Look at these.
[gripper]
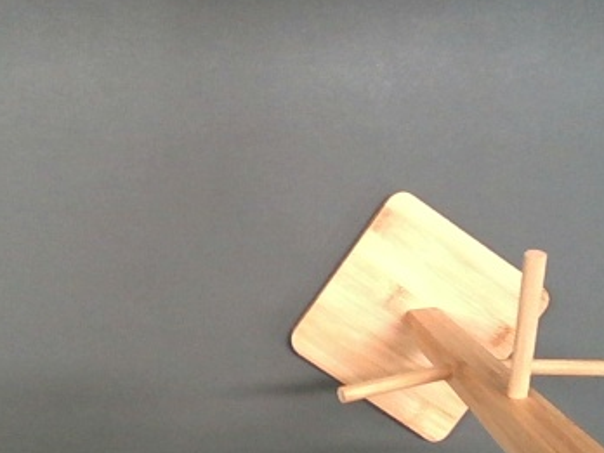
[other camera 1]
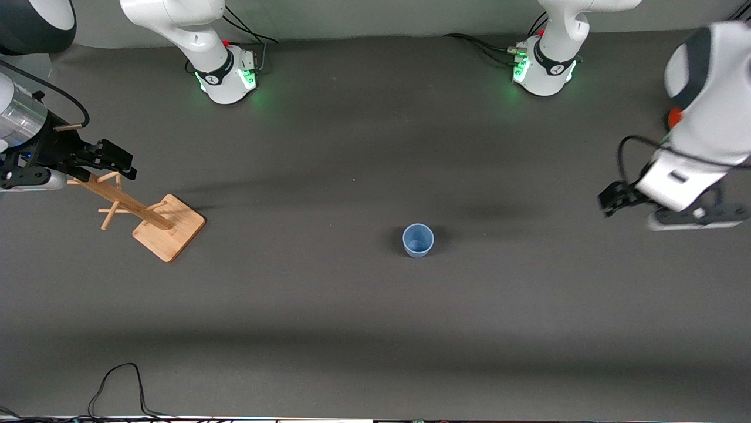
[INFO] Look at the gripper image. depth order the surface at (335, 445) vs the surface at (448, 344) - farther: surface at (335, 445)
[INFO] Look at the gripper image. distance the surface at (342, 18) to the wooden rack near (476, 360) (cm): 29.5
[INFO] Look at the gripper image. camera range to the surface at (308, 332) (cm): 57.1
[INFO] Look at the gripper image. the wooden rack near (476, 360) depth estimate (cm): 42.8
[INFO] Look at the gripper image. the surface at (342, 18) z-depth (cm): 56.3
